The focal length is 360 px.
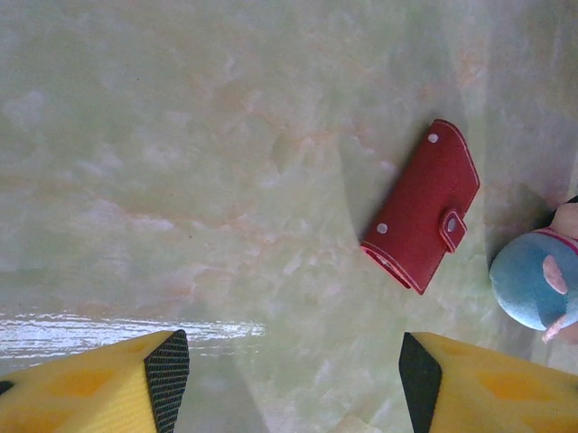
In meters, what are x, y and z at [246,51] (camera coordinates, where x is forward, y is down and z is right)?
(0.169, -0.079, -0.021)

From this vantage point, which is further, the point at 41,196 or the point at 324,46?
the point at 324,46

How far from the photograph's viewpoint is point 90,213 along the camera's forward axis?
5.76 inches

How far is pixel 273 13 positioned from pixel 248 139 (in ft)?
0.204

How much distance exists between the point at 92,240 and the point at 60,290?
24 millimetres

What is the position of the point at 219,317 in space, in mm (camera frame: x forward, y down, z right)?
(188, 54, -37)

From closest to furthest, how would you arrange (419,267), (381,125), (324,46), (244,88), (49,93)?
(49,93) < (244,88) < (324,46) < (381,125) < (419,267)

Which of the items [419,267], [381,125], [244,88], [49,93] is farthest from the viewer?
[419,267]

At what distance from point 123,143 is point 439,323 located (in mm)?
286

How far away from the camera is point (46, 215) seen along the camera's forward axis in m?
0.138

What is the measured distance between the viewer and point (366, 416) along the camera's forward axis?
27.6cm

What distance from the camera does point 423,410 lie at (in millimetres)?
80

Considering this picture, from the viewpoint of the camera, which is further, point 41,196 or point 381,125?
point 381,125

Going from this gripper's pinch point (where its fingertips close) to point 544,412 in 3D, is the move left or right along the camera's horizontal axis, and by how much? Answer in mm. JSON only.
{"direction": "right", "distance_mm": 40}

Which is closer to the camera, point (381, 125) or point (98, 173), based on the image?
point (98, 173)

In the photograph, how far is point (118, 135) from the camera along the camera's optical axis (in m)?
0.147

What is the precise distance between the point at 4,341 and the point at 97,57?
0.117 metres

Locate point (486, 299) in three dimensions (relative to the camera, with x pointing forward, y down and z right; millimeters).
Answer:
(347, 83, 195)

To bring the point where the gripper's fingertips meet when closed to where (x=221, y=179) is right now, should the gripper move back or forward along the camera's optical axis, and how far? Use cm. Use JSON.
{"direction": "forward", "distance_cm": 8.0}

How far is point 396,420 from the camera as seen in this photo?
300mm

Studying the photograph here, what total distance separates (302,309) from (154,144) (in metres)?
0.129

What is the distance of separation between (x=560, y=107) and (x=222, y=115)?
0.366 m

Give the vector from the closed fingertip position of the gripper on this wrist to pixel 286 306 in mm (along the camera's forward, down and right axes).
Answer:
(117, 24, -2)

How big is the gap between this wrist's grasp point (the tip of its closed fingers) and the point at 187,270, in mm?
94

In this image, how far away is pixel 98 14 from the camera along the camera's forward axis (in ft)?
0.443

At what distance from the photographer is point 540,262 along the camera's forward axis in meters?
0.287

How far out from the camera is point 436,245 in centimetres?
25.5
